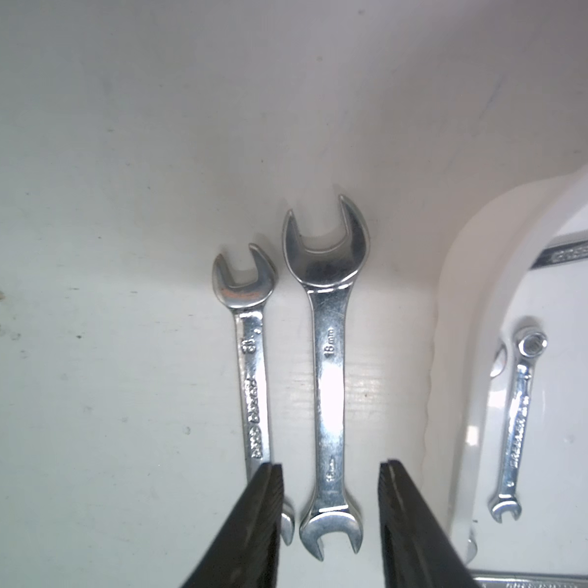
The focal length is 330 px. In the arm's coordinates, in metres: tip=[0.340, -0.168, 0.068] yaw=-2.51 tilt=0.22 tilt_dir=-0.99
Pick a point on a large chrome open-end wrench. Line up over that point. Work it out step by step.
Large chrome open-end wrench: pixel (323, 270)
Spot straight below the gripper: (333, 372)
Gap right in the image ~ -0.003 m
Gap up in the image ~ 0.045 m
Image right, in the arm's axes = (cos(yaw), sin(yaw)) = (cos(-2.51), sin(-2.51)) = (-0.807, -0.590)
Image up, in the arm's axes = (-sin(yaw), cos(yaw)) = (0.590, -0.807)
Move = gap right * image right + gap up * image up = -0.003 * (-0.807, -0.590) + 0.045 * (0.590, -0.807) = (0.029, -0.035) m
Goal = tip + move = (0.340, -0.168) + (0.029, -0.035) = (0.369, -0.203) m
Distance to move = sqrt(0.029**2 + (-0.035)**2) = 0.045 m
Lined up before moving (within 0.02 m)? 0.045 >= 0.02, so no
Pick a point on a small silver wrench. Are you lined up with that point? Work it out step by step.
Small silver wrench: pixel (529, 337)
Spot straight below the gripper: (333, 372)
Gap right in the image ~ 0.087 m
Gap up in the image ~ 0.016 m
Image right, in the arm's axes = (cos(yaw), sin(yaw)) = (cos(-2.51), sin(-2.51)) = (-0.807, -0.590)
Image up, in the arm's axes = (-sin(yaw), cos(yaw)) = (0.590, -0.807)
Move = gap right * image right + gap up * image up = 0.087 * (-0.807, -0.590) + 0.016 * (0.590, -0.807) = (-0.061, -0.064) m
Goal = tip + move = (0.340, -0.168) + (-0.061, -0.064) = (0.279, -0.232) m
Distance to move = sqrt((-0.061)**2 + (-0.064)**2) = 0.088 m
Lined up (within 0.02 m)? 0.088 >= 0.02, so no
